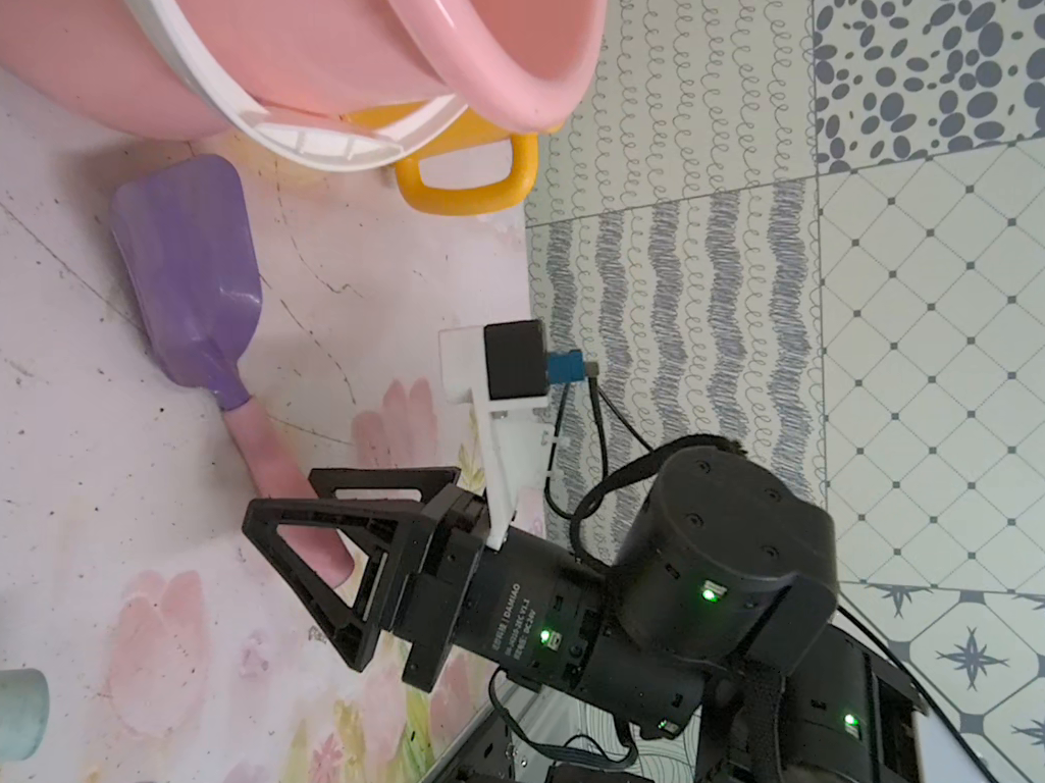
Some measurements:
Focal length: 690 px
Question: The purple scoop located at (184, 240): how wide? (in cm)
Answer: Somewhere near 4.8 centimeters.

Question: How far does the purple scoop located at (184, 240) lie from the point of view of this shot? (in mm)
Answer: 272 millimeters.

